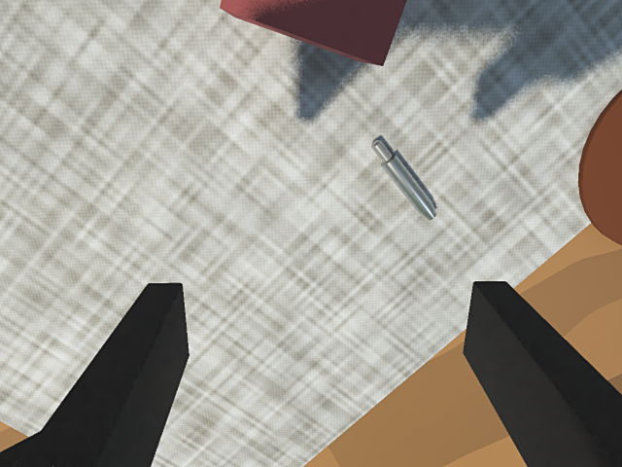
<question>Tell me the distance from the viewpoint to the plug at (404,181). Measure in cm. A rough figure will do.</question>
<answer>23</answer>
<question>Tell me the distance from the viewpoint to the point at (456,338). Measure in cm. A rough figure will do.</question>
<answer>28</answer>
<question>Tell me the distance from the viewpoint to the point at (197,466). Measure in cm. A rough figure will do.</question>
<answer>30</answer>
<question>Tell me the distance from the viewpoint to the point at (168,240). Measure in cm. A rough figure will do.</question>
<answer>24</answer>
<question>Tell me the distance from the viewpoint to the point at (36,109). Measure in cm. A rough figure will do.</question>
<answer>22</answer>
<question>Tell me the distance from the viewpoint to the point at (277,37). Measure in cm. A rough figure will do.</question>
<answer>21</answer>
<question>When you look at this photo, can you tell me which of the two, the point at (80,319) or the point at (173,104), is positioned farther away from the camera that took it?</question>
<answer>point at (80,319)</answer>
